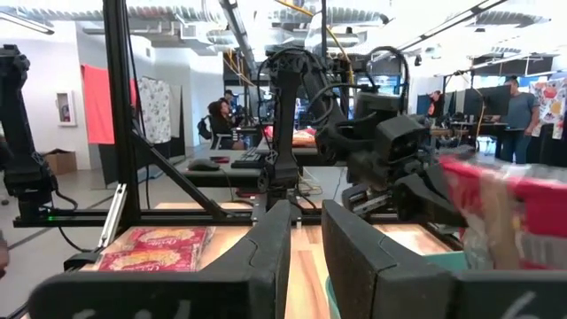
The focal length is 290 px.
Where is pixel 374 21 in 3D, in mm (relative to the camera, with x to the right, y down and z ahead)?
(1432, -2138, 4377)

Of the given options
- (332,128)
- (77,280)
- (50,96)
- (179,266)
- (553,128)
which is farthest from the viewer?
(50,96)

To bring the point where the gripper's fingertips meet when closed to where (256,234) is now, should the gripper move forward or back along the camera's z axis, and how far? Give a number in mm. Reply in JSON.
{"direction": "back", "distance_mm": 35}

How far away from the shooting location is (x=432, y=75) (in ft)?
16.248

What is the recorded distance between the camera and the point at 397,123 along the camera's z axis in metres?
0.351

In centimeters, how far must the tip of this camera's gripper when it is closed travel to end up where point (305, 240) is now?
55.2

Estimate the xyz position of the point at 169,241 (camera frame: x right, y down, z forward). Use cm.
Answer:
(-24.1, 17.5, 61.5)

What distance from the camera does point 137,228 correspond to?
692 millimetres

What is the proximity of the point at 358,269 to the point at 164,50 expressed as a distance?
598.5cm

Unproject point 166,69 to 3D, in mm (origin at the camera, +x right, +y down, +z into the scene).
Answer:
(-2126, -1692, 5295)

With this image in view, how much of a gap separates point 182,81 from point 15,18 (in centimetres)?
242.7

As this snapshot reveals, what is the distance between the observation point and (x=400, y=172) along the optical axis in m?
0.350

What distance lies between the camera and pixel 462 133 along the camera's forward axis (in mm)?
4045

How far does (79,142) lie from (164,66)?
1941 millimetres

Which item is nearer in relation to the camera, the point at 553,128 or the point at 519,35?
the point at 553,128

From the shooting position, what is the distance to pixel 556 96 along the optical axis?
4298 mm

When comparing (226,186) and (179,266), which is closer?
(179,266)

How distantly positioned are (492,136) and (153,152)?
455.8cm

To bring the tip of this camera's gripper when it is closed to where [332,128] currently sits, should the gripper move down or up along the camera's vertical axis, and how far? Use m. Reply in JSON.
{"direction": "up", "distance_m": 0.067}

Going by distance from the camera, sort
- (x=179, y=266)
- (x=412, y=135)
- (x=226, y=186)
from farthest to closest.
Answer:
(x=226, y=186), (x=179, y=266), (x=412, y=135)

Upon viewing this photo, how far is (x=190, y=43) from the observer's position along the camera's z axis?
524.1cm

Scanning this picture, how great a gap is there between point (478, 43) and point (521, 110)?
1.789m

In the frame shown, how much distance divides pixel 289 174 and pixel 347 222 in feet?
2.013

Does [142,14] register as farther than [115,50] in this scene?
Yes

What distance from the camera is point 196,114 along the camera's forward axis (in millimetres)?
5426

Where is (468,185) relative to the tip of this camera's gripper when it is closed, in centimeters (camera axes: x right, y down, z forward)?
(14.6, 0.2, 12.8)

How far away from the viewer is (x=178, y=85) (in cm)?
527.3
